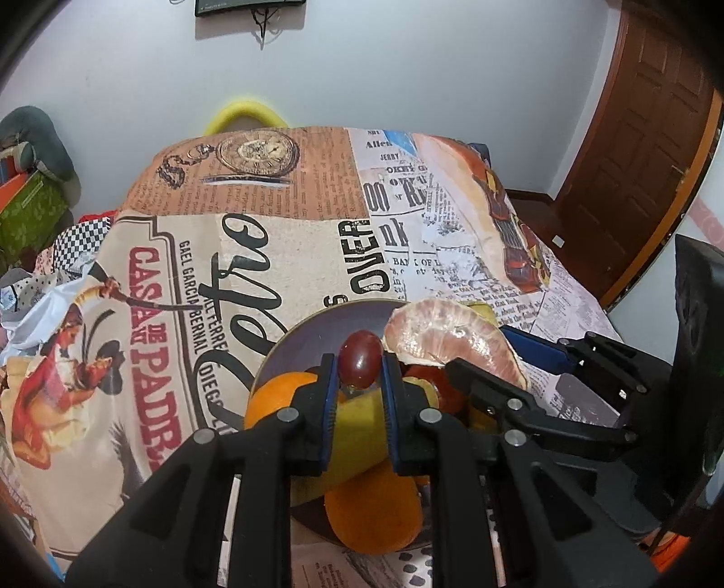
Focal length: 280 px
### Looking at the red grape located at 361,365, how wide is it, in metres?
About 0.019 metres.

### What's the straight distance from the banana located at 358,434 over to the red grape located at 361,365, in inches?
About 1.3 inches.

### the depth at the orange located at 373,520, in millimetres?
About 99 millimetres.

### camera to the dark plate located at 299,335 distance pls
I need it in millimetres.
About 205 millimetres.

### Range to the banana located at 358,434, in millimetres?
About 110 millimetres.

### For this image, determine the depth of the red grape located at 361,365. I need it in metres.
About 0.113 metres.

